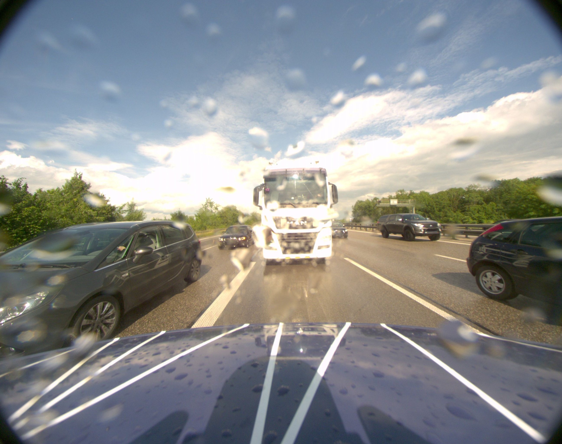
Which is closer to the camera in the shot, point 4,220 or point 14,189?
point 4,220

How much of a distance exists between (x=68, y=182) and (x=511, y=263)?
24.0m

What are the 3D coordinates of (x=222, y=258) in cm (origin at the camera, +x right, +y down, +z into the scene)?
(-282, 163, 932)

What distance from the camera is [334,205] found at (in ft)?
22.1

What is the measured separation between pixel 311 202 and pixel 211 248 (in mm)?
8626

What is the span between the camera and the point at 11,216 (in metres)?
10.1

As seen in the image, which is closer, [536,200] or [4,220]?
[4,220]

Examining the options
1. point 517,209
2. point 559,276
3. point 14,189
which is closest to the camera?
point 559,276

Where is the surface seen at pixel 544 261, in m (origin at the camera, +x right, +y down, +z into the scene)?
(3.89, 0.56, 2.92)

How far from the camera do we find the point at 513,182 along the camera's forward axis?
76785 mm

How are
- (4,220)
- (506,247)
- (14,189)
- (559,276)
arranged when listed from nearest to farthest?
(559,276) → (506,247) → (4,220) → (14,189)

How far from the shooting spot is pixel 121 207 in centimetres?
2350

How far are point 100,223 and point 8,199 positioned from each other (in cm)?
465

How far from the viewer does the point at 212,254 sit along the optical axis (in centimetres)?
1077

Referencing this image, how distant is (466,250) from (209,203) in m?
55.3

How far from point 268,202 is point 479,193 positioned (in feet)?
357

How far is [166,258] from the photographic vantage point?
4.07 m

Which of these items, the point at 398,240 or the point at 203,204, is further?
the point at 203,204

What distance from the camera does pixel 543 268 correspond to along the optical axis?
2827 mm

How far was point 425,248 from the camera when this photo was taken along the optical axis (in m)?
10.1

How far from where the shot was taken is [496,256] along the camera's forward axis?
347 cm

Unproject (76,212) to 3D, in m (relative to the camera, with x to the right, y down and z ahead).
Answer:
(-15.21, -0.89, 14.58)

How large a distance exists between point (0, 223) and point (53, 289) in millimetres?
13269
